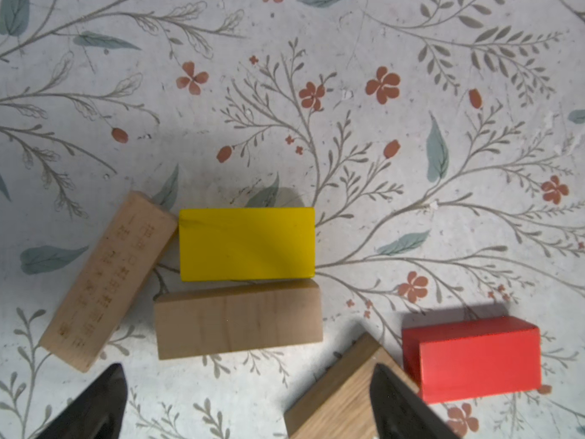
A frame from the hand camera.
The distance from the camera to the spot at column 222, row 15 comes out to 12.9 centimetres.
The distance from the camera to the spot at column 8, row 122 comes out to 11.0 centimetres.
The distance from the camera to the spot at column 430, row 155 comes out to 15.7 centimetres.
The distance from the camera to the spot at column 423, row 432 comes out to 7.3 centimetres.
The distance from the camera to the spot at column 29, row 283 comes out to 11.6 centimetres.
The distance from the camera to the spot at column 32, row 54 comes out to 11.1 centimetres.
